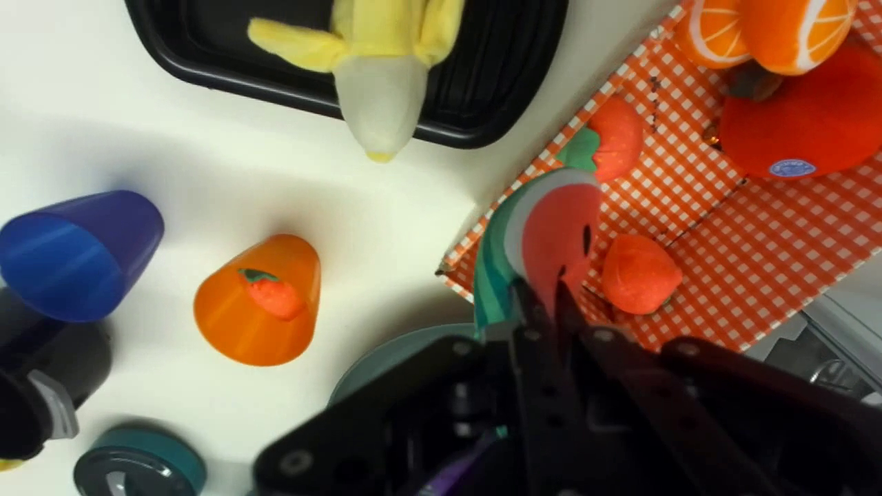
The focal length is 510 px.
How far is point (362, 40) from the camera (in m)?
0.265
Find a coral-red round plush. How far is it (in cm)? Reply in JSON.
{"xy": [809, 129], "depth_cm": 26.8}
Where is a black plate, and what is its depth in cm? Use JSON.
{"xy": [485, 81], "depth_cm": 33.7}
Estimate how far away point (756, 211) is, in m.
0.339
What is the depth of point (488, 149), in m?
0.358
